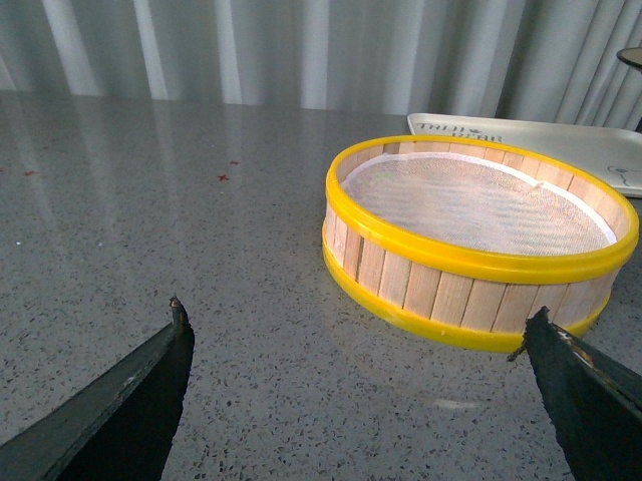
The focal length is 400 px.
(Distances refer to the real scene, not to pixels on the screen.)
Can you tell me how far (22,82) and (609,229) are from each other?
0.943m

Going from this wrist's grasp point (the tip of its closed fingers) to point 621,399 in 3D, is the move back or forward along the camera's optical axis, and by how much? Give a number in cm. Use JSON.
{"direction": "back", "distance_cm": 3.0}

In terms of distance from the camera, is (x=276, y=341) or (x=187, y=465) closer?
(x=187, y=465)

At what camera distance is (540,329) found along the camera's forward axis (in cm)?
9.4

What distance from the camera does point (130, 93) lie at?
75.8 cm

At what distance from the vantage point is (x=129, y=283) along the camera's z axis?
0.922ft

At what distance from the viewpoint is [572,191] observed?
1.098 feet

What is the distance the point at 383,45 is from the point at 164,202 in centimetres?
49.5

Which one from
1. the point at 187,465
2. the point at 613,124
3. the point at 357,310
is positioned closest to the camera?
the point at 187,465

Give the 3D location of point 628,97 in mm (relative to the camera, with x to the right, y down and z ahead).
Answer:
(520, -252, 671)

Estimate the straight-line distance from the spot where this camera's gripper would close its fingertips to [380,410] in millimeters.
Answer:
121

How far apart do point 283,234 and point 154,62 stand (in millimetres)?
532

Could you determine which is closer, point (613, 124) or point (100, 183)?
point (100, 183)

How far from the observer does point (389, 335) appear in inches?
9.81

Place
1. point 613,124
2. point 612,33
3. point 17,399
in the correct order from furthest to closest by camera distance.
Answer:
point 613,124
point 612,33
point 17,399

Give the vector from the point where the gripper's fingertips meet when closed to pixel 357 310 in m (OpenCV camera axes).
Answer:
(0.016, 0.021, 0.167)

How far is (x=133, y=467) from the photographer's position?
74 millimetres

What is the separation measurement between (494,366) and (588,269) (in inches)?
2.95

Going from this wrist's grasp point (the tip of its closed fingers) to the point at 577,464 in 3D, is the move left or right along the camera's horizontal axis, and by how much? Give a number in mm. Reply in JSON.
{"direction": "right", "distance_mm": 45}

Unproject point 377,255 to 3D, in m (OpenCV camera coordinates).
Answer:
(0.035, 0.005, 0.243)

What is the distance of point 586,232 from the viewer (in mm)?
306

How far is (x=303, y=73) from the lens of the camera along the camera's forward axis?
700 mm

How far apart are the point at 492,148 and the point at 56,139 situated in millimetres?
548

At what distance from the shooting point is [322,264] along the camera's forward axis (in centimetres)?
31.3

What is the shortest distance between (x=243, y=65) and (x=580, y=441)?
724mm

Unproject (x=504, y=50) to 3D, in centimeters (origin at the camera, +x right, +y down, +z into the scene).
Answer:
(30.2, -32.4, 65.4)

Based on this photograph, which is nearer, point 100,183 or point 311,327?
point 311,327
